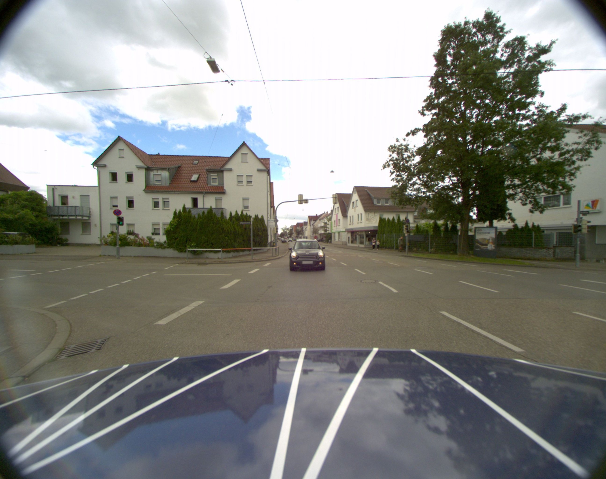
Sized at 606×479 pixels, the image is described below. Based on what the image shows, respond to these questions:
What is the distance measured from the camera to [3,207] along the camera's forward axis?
19.0 m

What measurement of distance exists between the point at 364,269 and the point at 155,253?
45.6 ft

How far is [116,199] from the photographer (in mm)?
23899

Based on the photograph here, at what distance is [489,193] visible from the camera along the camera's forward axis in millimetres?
15369

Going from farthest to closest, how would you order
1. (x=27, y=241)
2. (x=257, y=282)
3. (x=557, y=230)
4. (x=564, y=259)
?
(x=557, y=230) → (x=564, y=259) → (x=27, y=241) → (x=257, y=282)

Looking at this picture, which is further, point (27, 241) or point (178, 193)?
point (178, 193)

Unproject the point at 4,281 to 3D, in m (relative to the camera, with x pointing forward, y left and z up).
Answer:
(7.85, 11.04, -1.44)

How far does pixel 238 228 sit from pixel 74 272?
9.52 metres

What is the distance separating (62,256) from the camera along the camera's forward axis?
1433 centimetres

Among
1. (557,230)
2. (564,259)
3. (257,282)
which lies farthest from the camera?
(557,230)

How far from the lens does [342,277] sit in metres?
9.04

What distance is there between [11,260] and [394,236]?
32.5 metres

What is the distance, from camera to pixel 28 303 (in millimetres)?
5649

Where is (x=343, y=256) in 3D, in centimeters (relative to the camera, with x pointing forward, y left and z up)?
(1937, -359, -135)

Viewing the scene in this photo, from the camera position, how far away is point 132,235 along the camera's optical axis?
2402 centimetres

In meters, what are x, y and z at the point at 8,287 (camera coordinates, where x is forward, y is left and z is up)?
(7.10, 9.86, -1.52)

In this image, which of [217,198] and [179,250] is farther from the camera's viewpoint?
[217,198]

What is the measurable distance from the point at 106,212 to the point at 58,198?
200 inches

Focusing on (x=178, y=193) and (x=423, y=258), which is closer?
(x=423, y=258)

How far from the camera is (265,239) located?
23.8 meters

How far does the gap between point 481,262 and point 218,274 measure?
57.3ft

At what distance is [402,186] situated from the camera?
54.6 ft

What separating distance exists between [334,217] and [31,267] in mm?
50844
